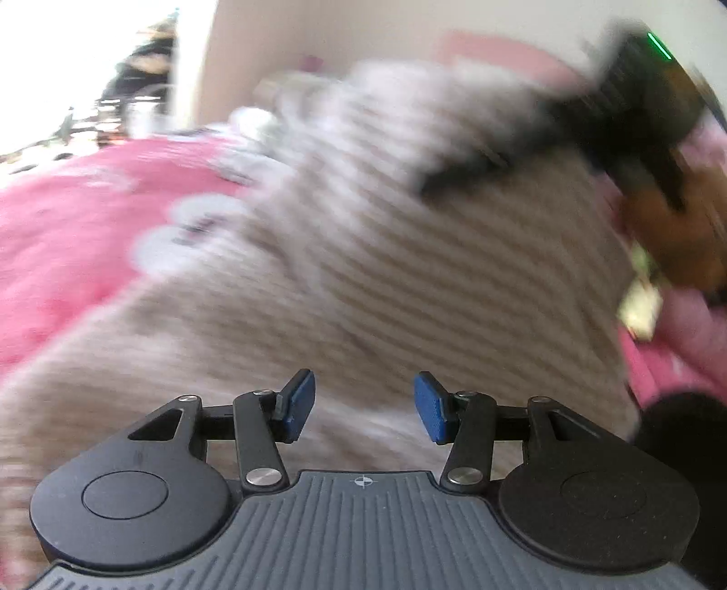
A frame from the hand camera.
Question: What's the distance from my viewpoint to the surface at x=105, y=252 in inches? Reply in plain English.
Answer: Around 10.9 inches.

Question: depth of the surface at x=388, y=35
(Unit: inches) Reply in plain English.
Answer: Roughly 52.2 inches from the viewpoint.

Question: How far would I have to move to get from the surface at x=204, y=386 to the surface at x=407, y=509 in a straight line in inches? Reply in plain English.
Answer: Somewhere around 5.2 inches.

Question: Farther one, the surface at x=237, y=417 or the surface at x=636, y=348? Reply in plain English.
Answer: Farther: the surface at x=636, y=348

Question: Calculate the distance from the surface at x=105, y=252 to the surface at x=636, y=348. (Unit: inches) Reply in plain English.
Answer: ~25.3 inches

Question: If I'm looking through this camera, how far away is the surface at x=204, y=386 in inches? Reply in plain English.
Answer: Looks like 6.0 inches.

